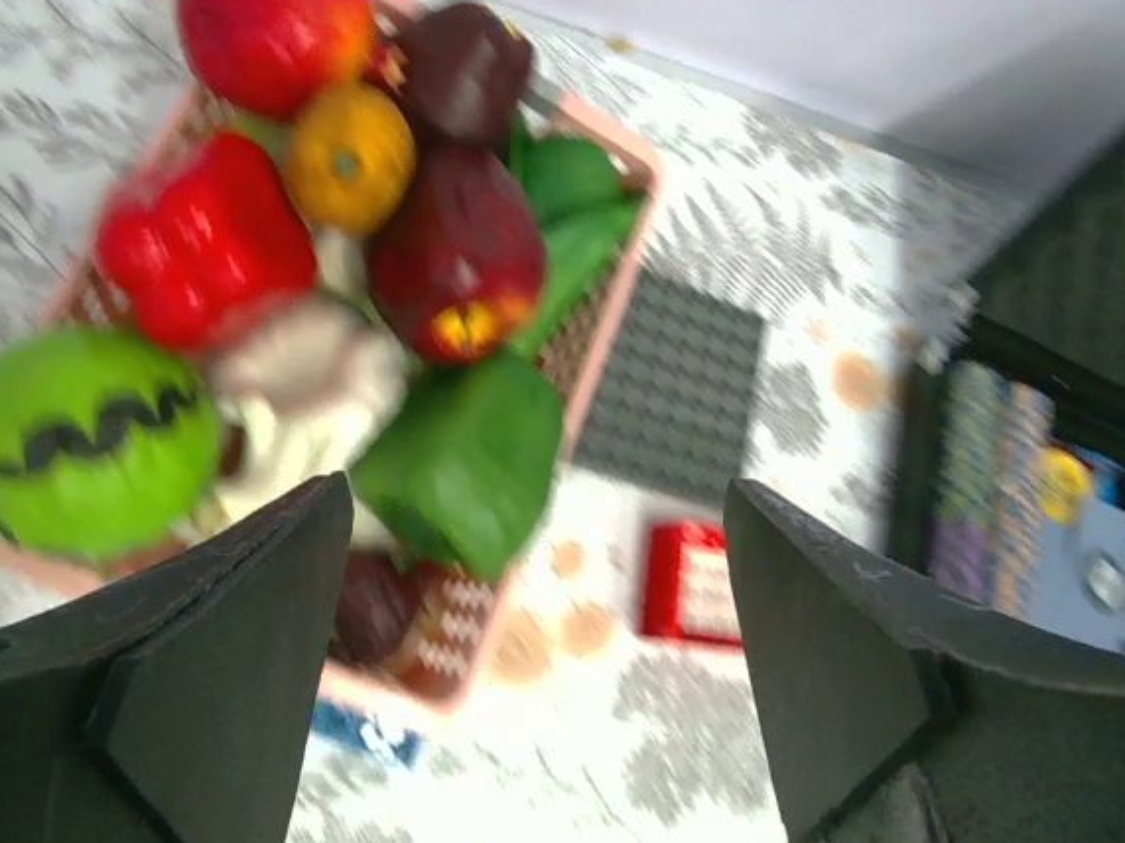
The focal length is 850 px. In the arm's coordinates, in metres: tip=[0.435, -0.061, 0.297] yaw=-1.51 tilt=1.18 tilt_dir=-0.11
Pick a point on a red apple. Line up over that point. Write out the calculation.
Red apple: at (278, 28)
Where the gripper would land: (313, 577)
Gap right in the picture ≈ -0.046 m
Gap up in the picture ≈ 0.183 m
Picture right, in the arm's axes = (cos(yaw), sin(yaw)) = (cos(-1.51), sin(-1.51)) = (0.061, -0.998)
Picture up, in the arm's axes = (-sin(yaw), cos(yaw)) = (0.998, 0.061)
Move = gap right × picture right + gap up × picture up = -0.046 × (0.061, -0.998) + 0.183 × (0.998, 0.061) = (0.180, 0.057) m
New position = tip + move = (0.435, -0.061) + (0.180, 0.057) = (0.615, -0.004) m
Distance to move = √(0.180² + 0.057²) = 0.189 m
Lined up already (within 0.02 m)? 0.189 ≥ 0.02, so no
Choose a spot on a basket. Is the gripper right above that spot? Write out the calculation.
Basket: at (416, 696)
Where the gripper would land: (313, 577)
Gap right in the picture ≈ 0.033 m
Gap up in the picture ≈ -0.049 m
Picture right, in the arm's axes = (cos(yaw), sin(yaw)) = (cos(-1.51), sin(-1.51)) = (0.061, -0.998)
Picture up, in the arm's axes = (-sin(yaw), cos(yaw)) = (0.998, 0.061)
Move = gap right × picture right + gap up × picture up = 0.033 × (0.061, -0.998) + (-0.049) × (0.998, 0.061) = (-0.047, -0.036) m
New position = tip + move = (0.435, -0.061) + (-0.047, -0.036) = (0.388, -0.097) m
Distance to move = √((-0.047)² + (-0.036)²) = 0.059 m
Lined up (within 0.02 m)? 0.059 ≥ 0.02, so no
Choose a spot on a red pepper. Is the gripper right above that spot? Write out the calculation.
Red pepper: at (201, 239)
Where the gripper would land: (313, 577)
Gap right in the picture ≈ -0.062 m
Gap up in the picture ≈ 0.095 m
Picture right, in the arm's axes = (cos(yaw), sin(yaw)) = (cos(-1.51), sin(-1.51)) = (0.061, -0.998)
Picture up, in the arm's axes = (-sin(yaw), cos(yaw)) = (0.998, 0.061)
Move = gap right × picture right + gap up × picture up = -0.062 × (0.061, -0.998) + 0.095 × (0.998, 0.061) = (0.091, 0.068) m
New position = tip + move = (0.435, -0.061) + (0.091, 0.068) = (0.526, 0.007) m
Distance to move = √(0.091² + 0.068²) = 0.114 m
Lined up (within 0.02 m)? 0.114 ≥ 0.02, so no
